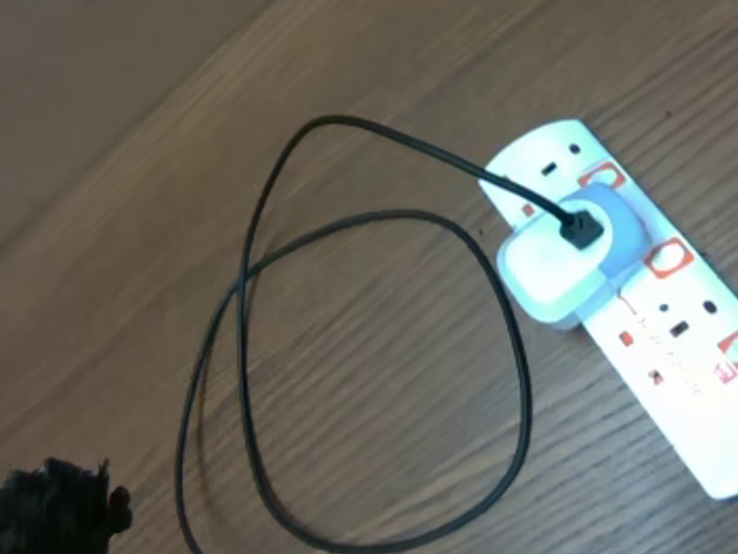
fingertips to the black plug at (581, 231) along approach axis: 215 mm.
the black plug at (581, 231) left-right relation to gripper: Right.
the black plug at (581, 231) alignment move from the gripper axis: Right by 62 mm, down by 50 mm.
